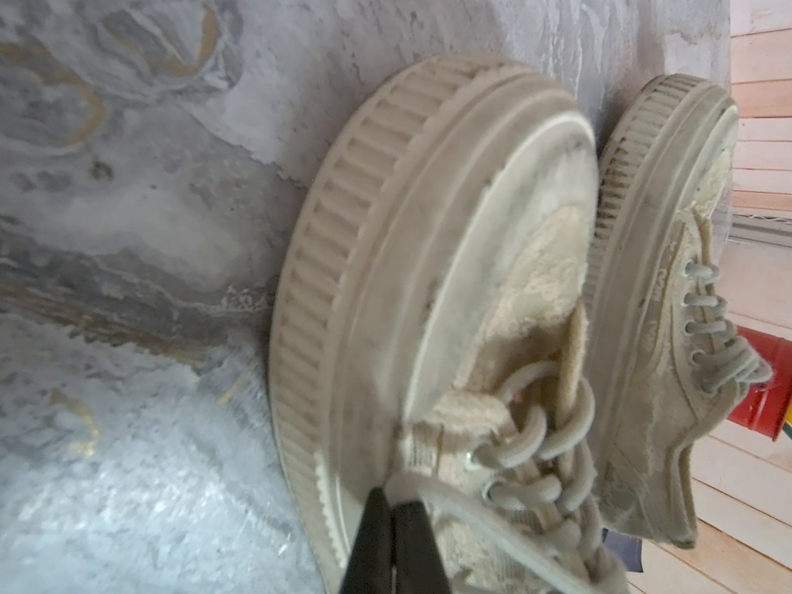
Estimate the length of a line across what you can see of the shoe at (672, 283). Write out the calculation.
Physical size ≈ 23.4 cm
Edge pixels: (661, 76), (687, 546)
Size in pixels = √((687 − 661)² + (546 − 76)²) = 471 px
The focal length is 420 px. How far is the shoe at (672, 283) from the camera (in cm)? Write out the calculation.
Depth = focal length × physical size / size in pixels = 420 × 23.4 / 471 = 20.9 cm
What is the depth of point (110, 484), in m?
0.091
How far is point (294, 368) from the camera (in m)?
0.101
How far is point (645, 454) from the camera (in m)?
0.218
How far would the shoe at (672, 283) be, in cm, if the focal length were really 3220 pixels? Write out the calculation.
Depth = focal length × physical size / size in pixels = 3220 × 23.4 / 471 = 160.0 cm
